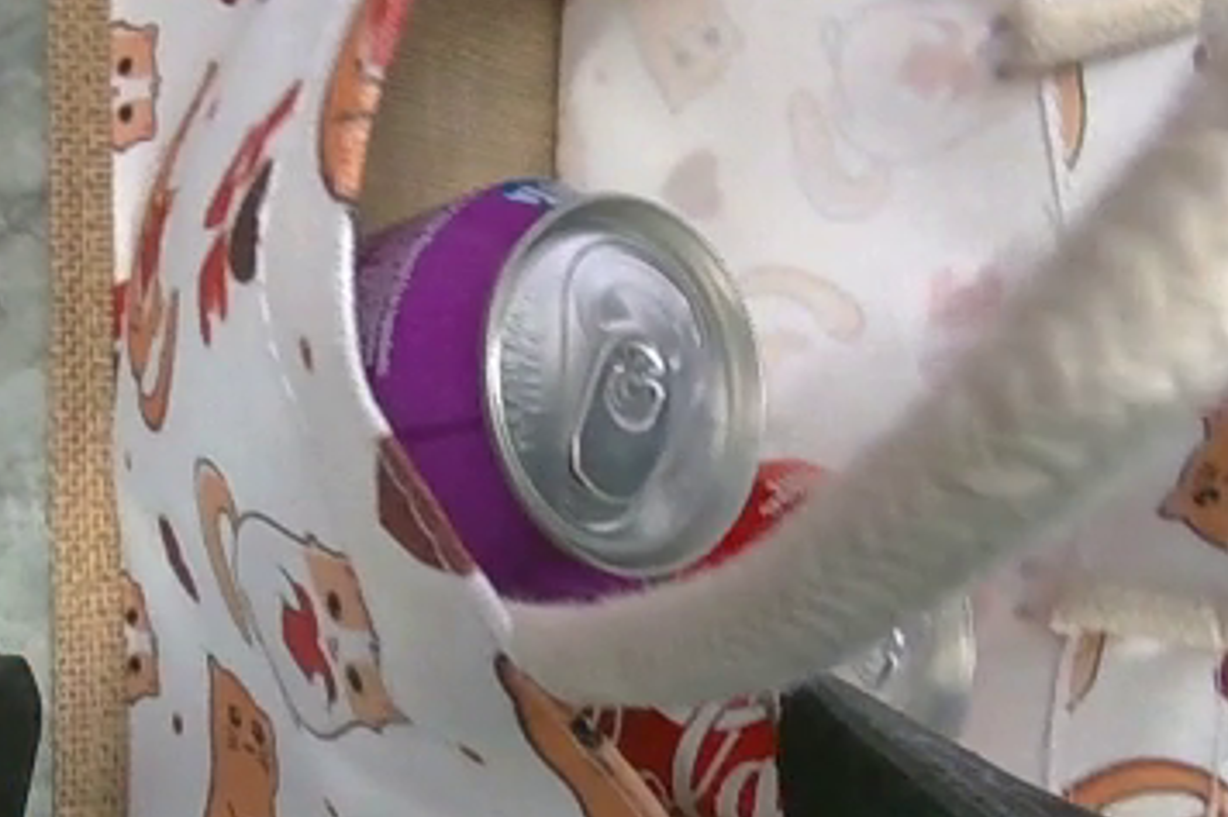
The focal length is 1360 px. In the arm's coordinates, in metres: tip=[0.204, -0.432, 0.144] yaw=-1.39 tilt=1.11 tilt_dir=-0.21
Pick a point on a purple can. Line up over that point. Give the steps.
Purple can: pixel (553, 336)
Spot straight below the gripper: (428, 706)
Gap right in the picture ≈ 0.029 m
Gap up in the picture ≈ 0.050 m
Picture right, in the arm's axes = (cos(yaw), sin(yaw)) = (cos(-1.39), sin(-1.39)) = (0.180, -0.984)
Picture up, in the arm's axes = (-sin(yaw), cos(yaw)) = (0.984, 0.180)
Move = gap right × picture right + gap up × picture up = 0.029 × (0.180, -0.984) + 0.050 × (0.984, 0.180) = (0.054, -0.020) m
Goal = tip + move = (0.204, -0.432) + (0.054, -0.020) = (0.258, -0.452) m
Distance to move = √(0.054² + (-0.020)²) = 0.058 m
Already lined up (within 0.02 m)? 0.058 ≥ 0.02, so no
